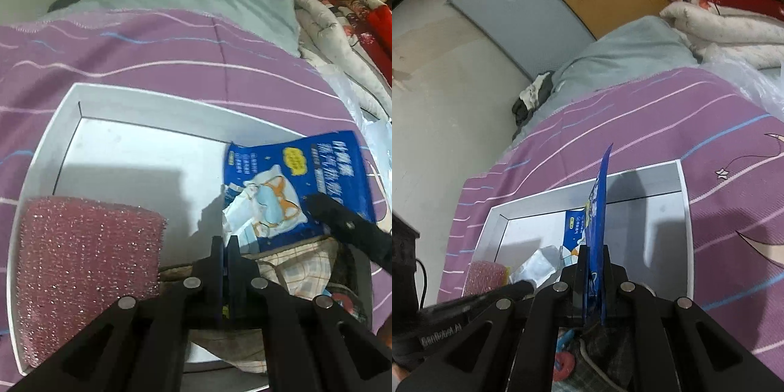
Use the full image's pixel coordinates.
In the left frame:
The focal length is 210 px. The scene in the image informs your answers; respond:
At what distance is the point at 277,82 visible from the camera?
0.20m

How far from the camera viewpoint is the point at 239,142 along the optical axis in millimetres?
177

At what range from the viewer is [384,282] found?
0.517 feet

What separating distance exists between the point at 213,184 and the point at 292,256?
0.08 m

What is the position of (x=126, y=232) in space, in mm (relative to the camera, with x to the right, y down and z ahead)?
(-34, 17, 96)

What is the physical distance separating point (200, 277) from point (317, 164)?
127 millimetres

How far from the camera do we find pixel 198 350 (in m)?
0.11

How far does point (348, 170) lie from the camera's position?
0.13m

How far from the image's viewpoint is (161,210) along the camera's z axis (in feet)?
0.48

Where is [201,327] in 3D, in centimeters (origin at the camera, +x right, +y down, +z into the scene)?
(0.1, 4.8, 6.6)

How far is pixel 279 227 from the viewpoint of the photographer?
0.14 meters

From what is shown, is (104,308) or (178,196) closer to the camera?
(104,308)

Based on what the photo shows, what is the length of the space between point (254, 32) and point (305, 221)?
44.9 cm

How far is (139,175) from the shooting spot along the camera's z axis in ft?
0.49

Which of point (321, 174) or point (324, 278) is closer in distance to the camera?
point (324, 278)

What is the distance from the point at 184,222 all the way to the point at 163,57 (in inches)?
5.96

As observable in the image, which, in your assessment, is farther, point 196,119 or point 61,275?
point 196,119
